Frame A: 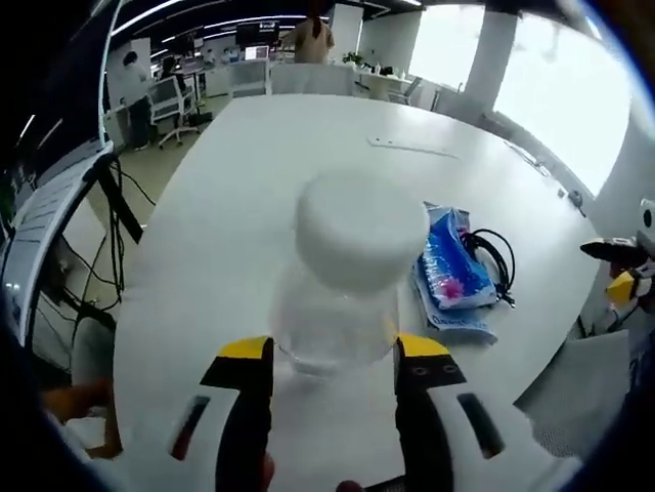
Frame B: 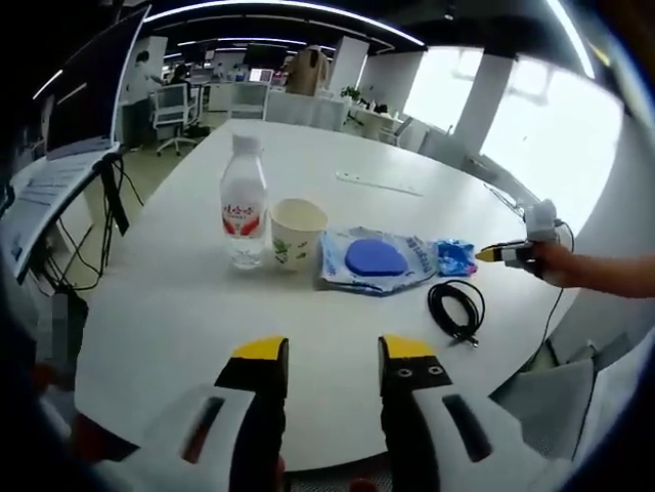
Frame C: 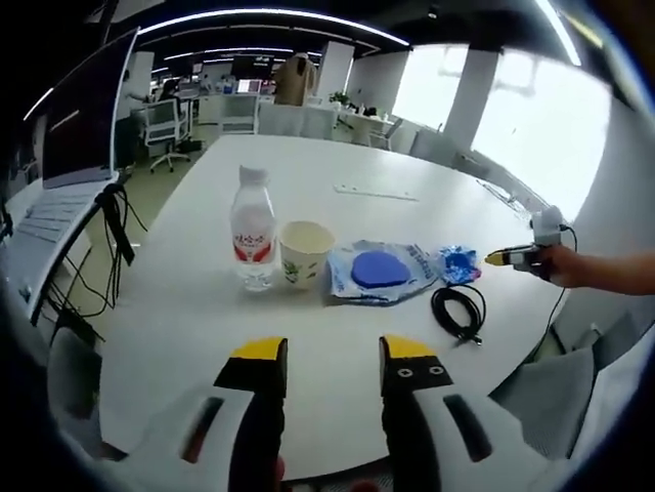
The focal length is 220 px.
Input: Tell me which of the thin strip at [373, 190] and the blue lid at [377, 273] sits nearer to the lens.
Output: The blue lid is closest.
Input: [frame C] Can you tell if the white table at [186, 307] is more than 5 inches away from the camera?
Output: Yes.
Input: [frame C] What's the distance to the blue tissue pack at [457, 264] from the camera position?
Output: The blue tissue pack at [457, 264] sits about 16.5 inches away.
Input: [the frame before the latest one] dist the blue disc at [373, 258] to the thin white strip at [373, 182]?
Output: Looks like 13.4 inches.
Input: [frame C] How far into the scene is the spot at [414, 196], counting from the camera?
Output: The spot at [414, 196] sits about 27.8 inches away.
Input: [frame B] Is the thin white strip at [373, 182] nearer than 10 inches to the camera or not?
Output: No.
